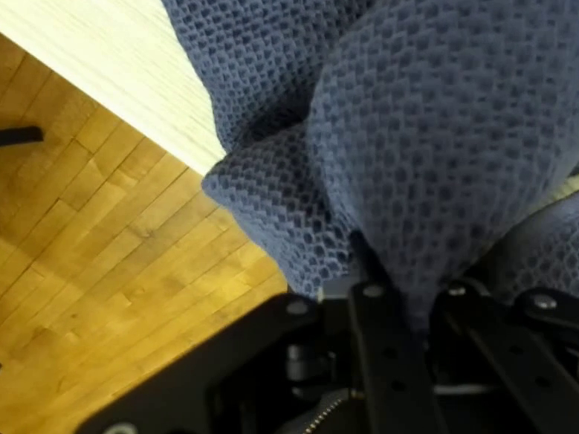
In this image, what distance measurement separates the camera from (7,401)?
7.415 ft

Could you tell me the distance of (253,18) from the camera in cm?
21.0

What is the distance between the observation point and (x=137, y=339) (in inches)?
68.76

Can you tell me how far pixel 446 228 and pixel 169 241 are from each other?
1.33m

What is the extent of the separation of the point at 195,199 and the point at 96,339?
79.7cm

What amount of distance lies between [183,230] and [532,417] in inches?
52.42

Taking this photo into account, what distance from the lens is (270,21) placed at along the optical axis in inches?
8.25

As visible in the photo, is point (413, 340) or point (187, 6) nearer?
point (413, 340)

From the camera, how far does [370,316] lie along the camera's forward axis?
11.0 cm

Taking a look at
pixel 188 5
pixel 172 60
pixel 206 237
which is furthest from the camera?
pixel 206 237

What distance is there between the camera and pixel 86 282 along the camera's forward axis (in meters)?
1.61

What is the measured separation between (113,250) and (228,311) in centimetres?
36.2

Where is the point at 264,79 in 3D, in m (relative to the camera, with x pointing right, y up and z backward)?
(-0.010, 0.056, -0.220)

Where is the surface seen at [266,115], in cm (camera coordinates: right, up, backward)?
(-1.0, 4.3, -22.9)

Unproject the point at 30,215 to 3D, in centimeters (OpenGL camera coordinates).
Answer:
(-70.3, 0.5, -146.8)

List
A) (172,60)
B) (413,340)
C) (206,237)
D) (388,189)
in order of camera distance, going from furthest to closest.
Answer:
(206,237) > (172,60) > (388,189) > (413,340)

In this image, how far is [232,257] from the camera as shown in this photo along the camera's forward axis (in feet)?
4.61

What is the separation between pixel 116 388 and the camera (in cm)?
199.1

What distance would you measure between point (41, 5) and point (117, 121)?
3.237 ft

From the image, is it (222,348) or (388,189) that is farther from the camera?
(388,189)

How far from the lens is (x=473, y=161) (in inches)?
5.39

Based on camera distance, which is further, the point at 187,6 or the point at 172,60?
the point at 172,60

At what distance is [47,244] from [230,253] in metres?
0.55
